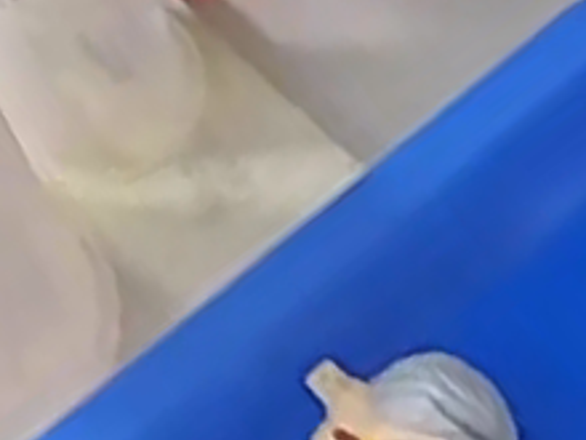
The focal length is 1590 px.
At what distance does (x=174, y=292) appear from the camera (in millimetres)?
247

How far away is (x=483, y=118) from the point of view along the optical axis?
24.6cm

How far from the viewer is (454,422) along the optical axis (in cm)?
21.8

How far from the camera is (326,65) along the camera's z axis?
0.925 feet

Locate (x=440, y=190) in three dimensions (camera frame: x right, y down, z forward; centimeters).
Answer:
(2.2, -0.4, 24.0)

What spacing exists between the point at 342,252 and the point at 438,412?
3.0 cm

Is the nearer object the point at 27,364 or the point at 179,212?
the point at 27,364

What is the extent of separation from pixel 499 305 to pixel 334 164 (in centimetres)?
3.5

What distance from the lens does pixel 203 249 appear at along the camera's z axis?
25.2cm

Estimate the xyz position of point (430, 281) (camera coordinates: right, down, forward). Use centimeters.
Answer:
(2.1, 0.9, 24.7)

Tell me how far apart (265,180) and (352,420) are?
51 mm

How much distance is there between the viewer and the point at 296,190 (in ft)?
0.843

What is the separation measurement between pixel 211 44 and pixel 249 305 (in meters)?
0.062

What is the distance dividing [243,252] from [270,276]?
0.019 metres

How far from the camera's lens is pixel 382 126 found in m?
0.272

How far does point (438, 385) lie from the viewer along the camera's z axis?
8.75 inches

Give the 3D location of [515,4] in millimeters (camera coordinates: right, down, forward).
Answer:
(40, -39, 285)

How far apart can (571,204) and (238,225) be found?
0.179 ft

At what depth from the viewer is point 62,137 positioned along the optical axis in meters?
0.266
